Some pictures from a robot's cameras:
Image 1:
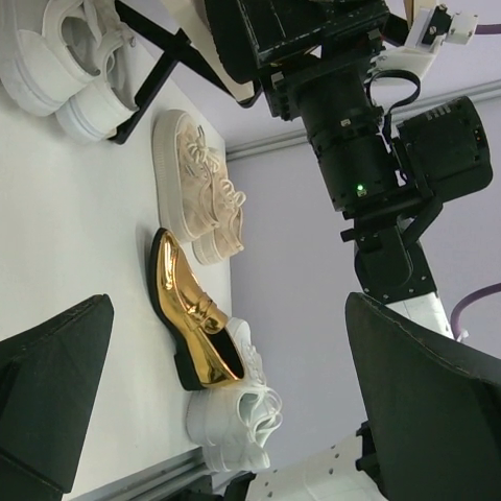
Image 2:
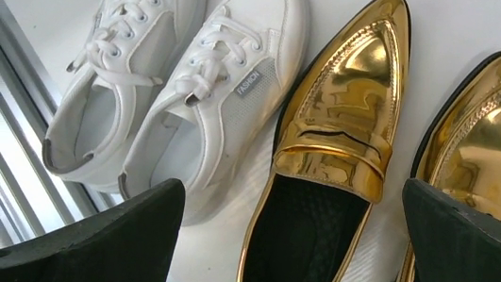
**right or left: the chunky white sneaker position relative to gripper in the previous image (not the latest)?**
left

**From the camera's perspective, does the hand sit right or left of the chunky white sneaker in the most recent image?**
right

